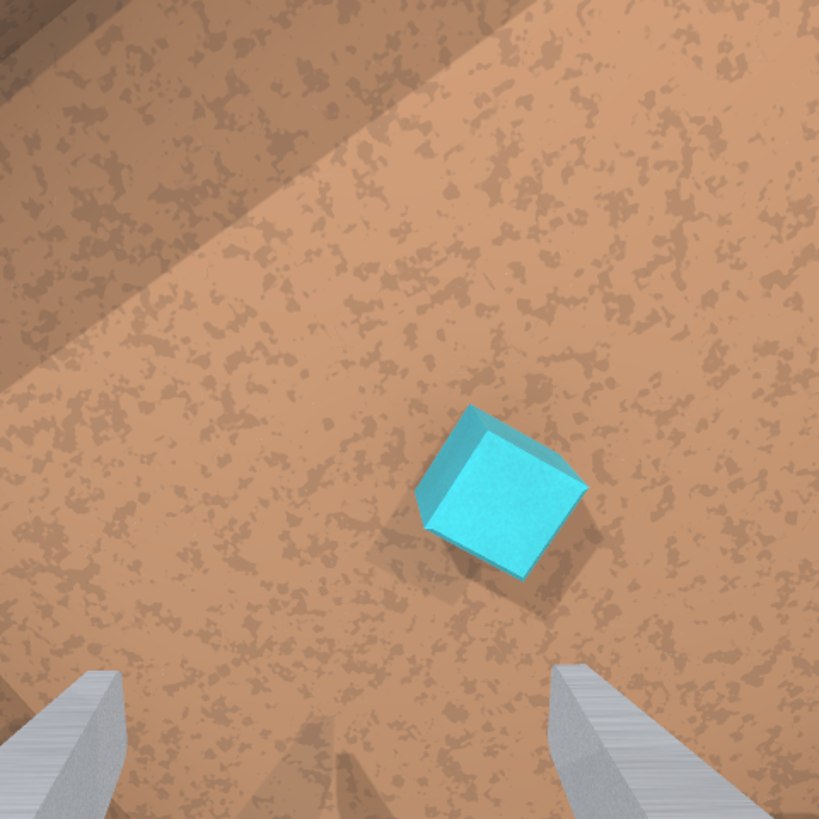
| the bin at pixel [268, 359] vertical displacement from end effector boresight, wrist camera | 4.0 cm up |
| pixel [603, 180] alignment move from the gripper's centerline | 5.6 cm to the right and 7.8 cm up |
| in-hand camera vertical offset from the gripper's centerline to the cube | 1.7 cm up |
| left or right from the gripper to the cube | right |
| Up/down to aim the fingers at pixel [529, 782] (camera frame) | down |
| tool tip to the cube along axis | 4.4 cm |
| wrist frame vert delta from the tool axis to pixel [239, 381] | 3.5 cm up |
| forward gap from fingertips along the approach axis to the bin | 6.8 cm |
